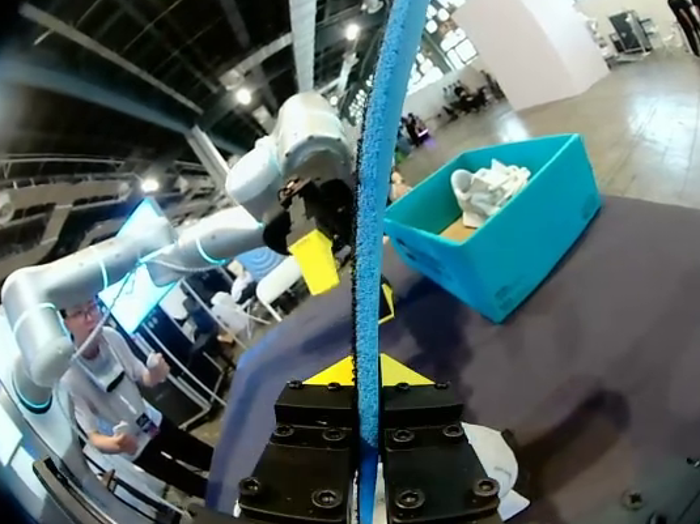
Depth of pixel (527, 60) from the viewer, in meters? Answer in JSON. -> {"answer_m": 3.382}
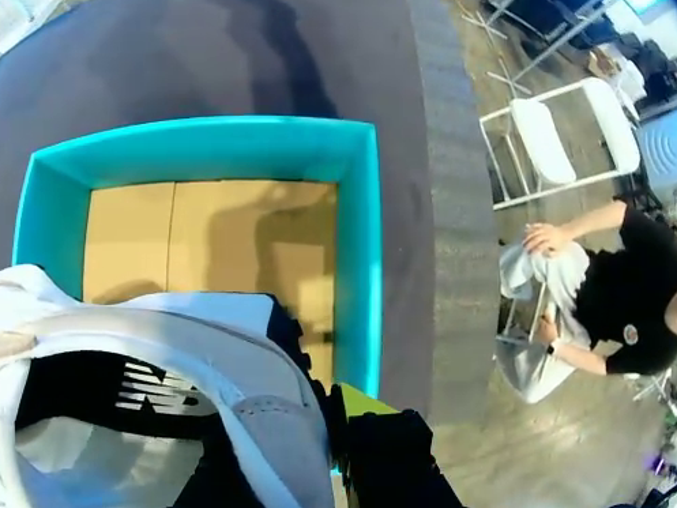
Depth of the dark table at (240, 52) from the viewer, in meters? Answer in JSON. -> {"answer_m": 0.360}
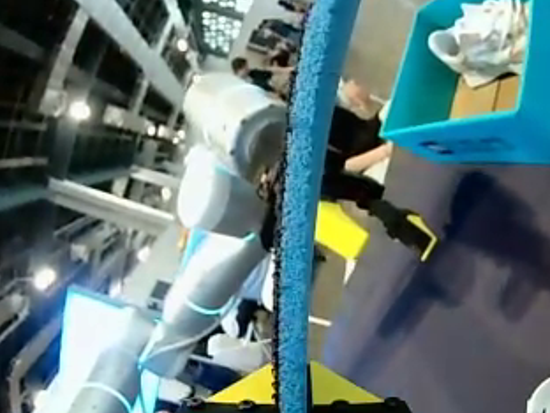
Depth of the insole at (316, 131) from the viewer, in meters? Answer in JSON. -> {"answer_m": 0.063}
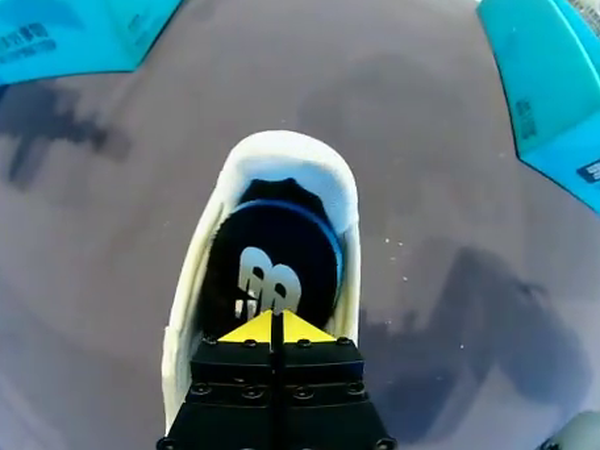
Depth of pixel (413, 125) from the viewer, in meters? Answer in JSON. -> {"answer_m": 0.220}
